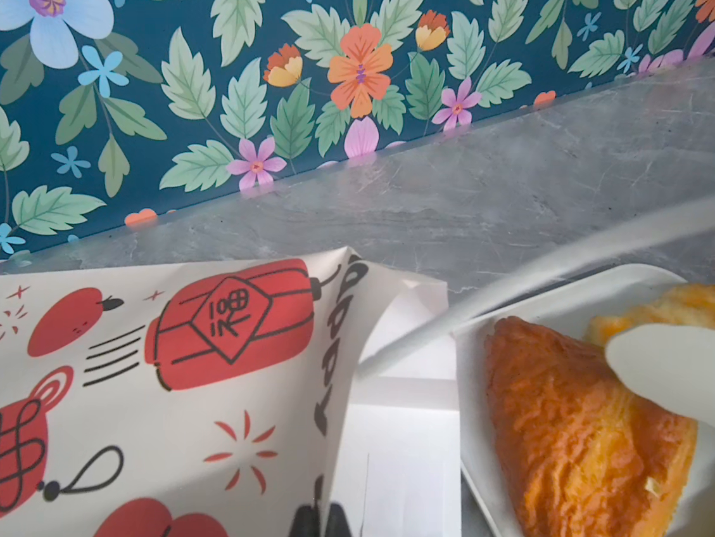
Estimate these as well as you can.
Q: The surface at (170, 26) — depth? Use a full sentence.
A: From where the picture was taken, the surface at (170, 26) is about 34.6cm away.
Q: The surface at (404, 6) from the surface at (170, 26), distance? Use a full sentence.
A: The 3D distance between the surface at (404, 6) and the surface at (170, 26) comes to 21.6cm.
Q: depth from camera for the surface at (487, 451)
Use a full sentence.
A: The surface at (487, 451) appears at a camera distance of 26.1cm.
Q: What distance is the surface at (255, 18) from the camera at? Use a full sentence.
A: The distance from the camera to the surface at (255, 18) is 37.1cm.
